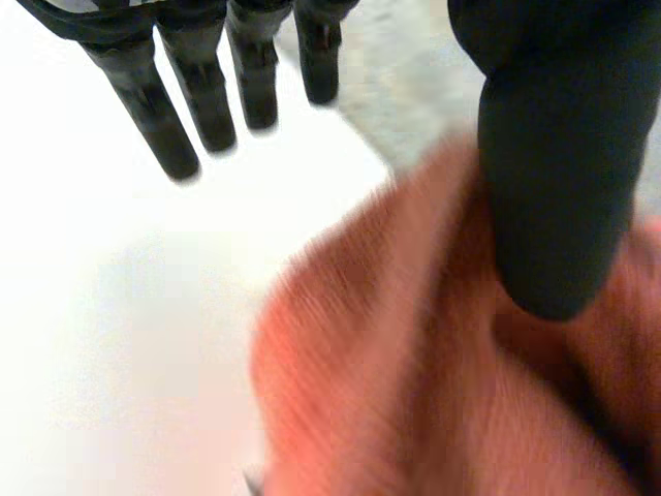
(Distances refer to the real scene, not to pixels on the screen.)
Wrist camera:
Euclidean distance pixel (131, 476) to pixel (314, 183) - 40.8 centimetres
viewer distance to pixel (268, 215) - 49.6 centimetres
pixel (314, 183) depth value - 50.2 centimetres
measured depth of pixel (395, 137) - 51.4 centimetres
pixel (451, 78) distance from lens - 47.2 centimetres
